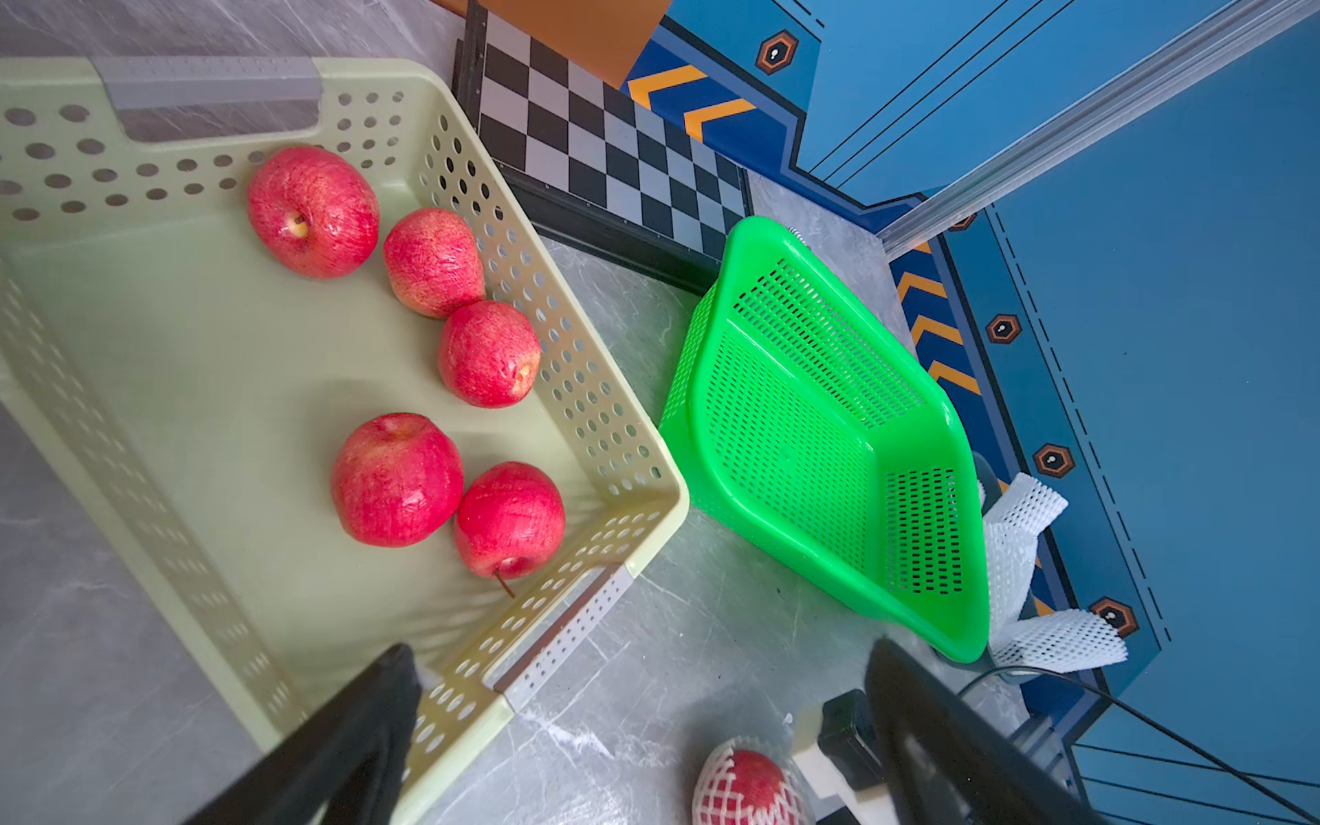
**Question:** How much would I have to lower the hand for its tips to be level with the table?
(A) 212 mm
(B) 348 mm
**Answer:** A

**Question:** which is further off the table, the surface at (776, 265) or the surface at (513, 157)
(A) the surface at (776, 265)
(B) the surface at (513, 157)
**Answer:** A

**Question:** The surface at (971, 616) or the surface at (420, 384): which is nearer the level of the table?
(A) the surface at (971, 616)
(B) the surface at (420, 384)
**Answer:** B

